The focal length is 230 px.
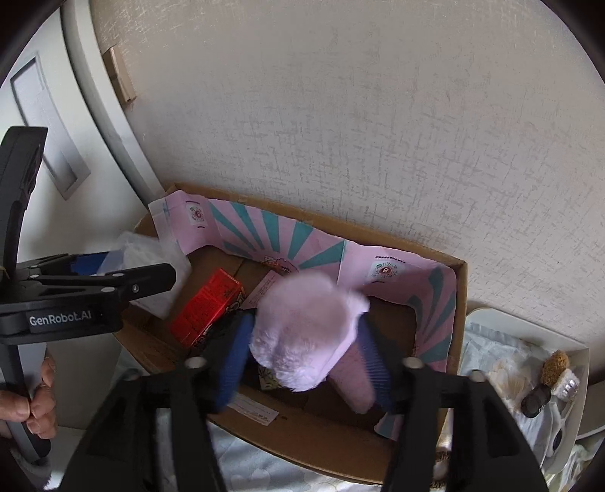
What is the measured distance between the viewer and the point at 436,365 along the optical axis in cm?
12.3

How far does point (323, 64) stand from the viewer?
0.10 metres

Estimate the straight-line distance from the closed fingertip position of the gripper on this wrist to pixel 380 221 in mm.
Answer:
93

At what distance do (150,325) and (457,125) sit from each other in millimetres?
328

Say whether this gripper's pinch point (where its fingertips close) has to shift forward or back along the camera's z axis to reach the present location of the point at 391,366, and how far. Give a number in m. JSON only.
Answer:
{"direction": "back", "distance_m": 0.053}

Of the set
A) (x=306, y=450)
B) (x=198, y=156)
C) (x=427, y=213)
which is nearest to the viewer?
(x=306, y=450)

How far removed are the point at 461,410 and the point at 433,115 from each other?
0.440ft

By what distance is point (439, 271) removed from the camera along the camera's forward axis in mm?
152

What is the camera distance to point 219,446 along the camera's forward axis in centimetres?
15.4

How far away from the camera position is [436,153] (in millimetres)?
108

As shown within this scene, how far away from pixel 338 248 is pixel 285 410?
13.4cm

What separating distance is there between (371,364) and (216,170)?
204mm

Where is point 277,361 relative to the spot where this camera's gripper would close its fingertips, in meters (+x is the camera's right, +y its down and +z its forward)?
(-0.016, 0.024, -0.005)

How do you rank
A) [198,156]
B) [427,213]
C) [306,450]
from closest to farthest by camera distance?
[306,450] < [427,213] < [198,156]

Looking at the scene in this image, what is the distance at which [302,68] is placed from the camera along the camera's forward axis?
0.10 m

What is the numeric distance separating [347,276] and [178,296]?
186mm

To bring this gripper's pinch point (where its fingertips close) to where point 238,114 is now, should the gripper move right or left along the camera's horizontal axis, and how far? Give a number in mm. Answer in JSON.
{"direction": "left", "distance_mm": 48}

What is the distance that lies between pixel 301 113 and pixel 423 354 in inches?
7.62

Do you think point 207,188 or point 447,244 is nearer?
point 447,244

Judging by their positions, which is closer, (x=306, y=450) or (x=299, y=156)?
(x=306, y=450)

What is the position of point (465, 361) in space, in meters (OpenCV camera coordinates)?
(0.164, 0.106, 0.175)

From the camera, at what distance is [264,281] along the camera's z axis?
0.23 m

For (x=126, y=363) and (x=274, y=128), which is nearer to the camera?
(x=274, y=128)

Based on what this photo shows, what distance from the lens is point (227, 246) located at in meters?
0.25

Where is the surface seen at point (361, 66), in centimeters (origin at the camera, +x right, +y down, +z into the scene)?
(3.0, -9.8, 8.8)

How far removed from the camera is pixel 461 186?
4.48 inches

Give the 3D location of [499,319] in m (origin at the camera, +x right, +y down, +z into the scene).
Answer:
(0.201, 0.065, 0.169)
